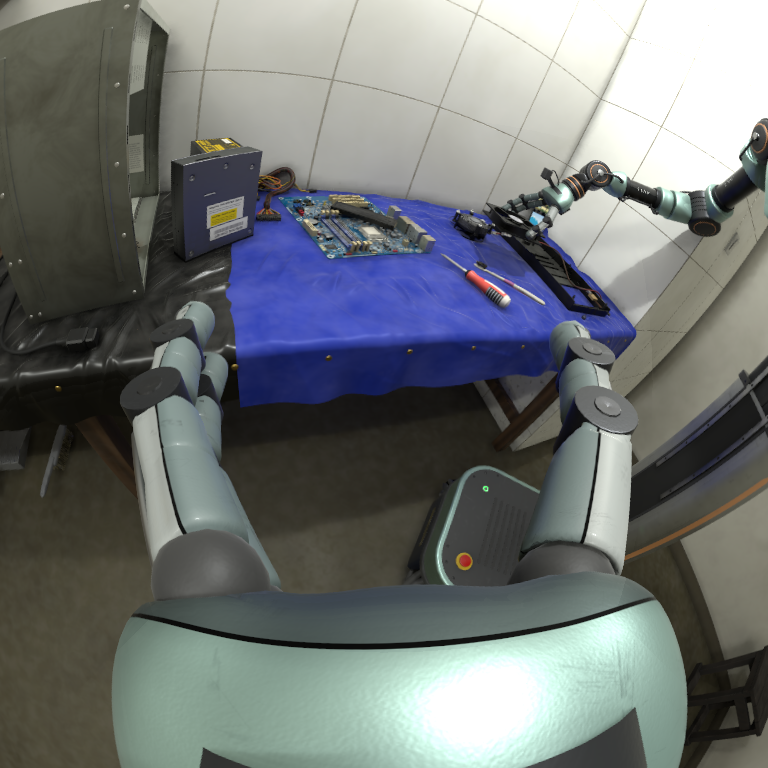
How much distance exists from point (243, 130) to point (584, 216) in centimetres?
105.7

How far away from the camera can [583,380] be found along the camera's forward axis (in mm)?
90

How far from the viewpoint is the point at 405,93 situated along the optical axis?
628 millimetres

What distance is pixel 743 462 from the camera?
0.320 metres

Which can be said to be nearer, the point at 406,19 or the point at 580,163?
the point at 406,19

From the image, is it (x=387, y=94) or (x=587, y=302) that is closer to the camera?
(x=387, y=94)

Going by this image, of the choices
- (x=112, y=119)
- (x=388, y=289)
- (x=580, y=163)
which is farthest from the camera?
(x=580, y=163)

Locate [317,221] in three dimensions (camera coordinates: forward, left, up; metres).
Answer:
(0.638, 0.136, 0.333)

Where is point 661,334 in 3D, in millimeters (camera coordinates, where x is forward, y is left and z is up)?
(1017, -1082, 193)

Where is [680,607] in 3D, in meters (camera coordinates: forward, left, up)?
(1.021, -1.549, -1.167)

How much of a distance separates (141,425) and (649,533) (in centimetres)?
76.2

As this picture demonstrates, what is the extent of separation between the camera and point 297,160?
69.9 cm

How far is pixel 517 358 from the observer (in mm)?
641

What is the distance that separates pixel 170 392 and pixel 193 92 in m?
0.823

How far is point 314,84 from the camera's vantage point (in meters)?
0.551

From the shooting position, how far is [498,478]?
975 mm

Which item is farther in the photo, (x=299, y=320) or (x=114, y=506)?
(x=114, y=506)

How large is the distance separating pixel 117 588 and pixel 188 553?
1107 mm

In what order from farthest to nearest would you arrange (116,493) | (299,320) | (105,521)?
1. (116,493)
2. (105,521)
3. (299,320)

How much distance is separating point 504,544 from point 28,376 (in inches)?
42.03

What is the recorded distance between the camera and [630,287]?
0.831 m

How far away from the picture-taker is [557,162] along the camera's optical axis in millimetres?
908

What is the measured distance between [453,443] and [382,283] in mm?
919
